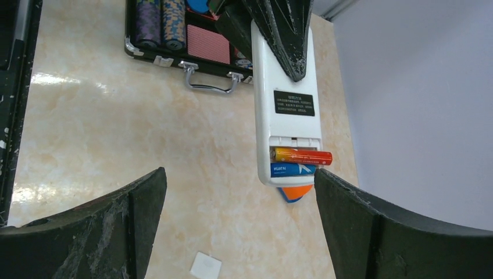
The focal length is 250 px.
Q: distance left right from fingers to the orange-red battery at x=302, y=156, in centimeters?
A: 4.3 centimeters right
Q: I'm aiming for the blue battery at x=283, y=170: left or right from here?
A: right
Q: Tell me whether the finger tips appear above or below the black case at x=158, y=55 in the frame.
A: below
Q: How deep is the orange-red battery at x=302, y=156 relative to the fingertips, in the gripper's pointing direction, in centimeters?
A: approx. 2.6 centimeters
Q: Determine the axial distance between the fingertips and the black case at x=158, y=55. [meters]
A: approx. 0.288 meters
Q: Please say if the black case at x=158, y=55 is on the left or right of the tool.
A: left
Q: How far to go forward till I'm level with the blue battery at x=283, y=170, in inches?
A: approx. 0.7 inches
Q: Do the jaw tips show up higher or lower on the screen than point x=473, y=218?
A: higher
